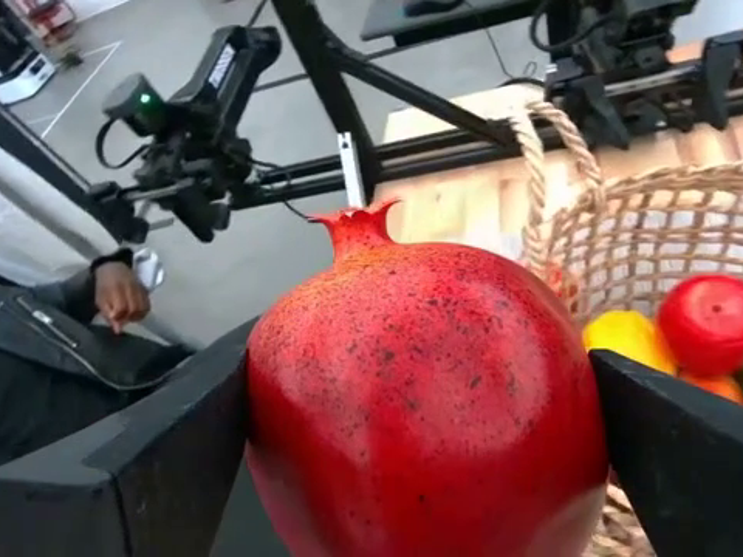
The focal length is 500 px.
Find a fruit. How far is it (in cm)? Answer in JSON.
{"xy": [714, 314], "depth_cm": 37.8}
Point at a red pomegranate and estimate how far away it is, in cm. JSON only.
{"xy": [424, 454], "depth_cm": 7.9}
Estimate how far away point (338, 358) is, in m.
0.086
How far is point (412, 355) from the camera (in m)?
0.083
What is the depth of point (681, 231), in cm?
45.6
